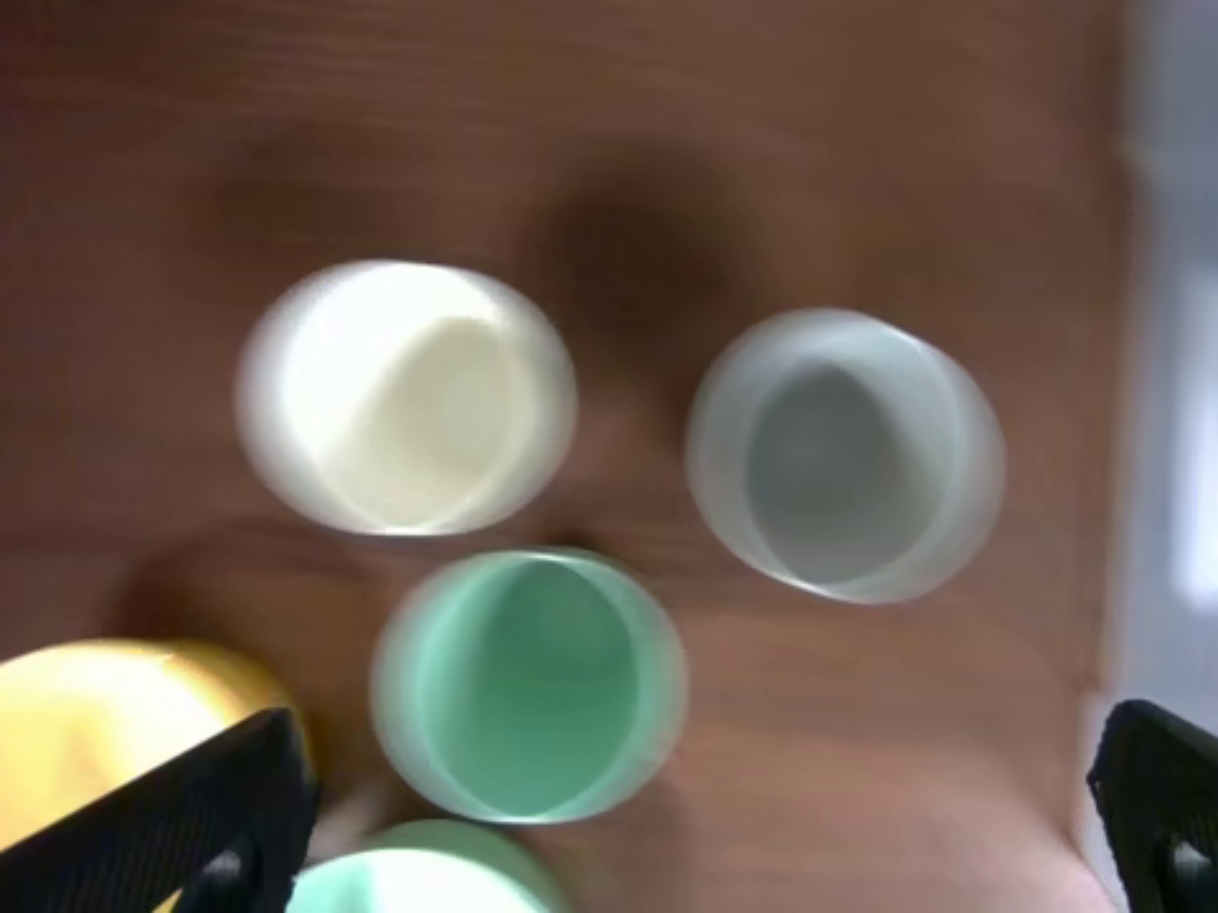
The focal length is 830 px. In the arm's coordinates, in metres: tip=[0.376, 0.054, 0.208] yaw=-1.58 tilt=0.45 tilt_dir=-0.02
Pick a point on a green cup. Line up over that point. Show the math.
Green cup: at (526, 670)
Where the gripper would land: (707, 543)
Error right in the picture: about -0.069 m
Error up in the picture: about -0.049 m
Picture right, in the arm's axes = (cos(yaw), sin(yaw)) = (cos(-1.58), sin(-1.58)) = (-0.009, -1.000)
Picture up, in the arm's axes = (-sin(yaw), cos(yaw)) = (1.000, -0.009)
Move = error right * picture right + error up * picture up = -0.069 * (-0.009, -1.000) + (-0.049) * (1.000, -0.009) = (-0.048, 0.069) m
Target = tip + move = (0.376, 0.054) + (-0.048, 0.069) = (0.328, 0.123) m
Distance to move = sqrt((-0.048)^2 + 0.069^2) = 0.084 m
Already lined up (within 0.02 m)? 0.084 >= 0.02, so no
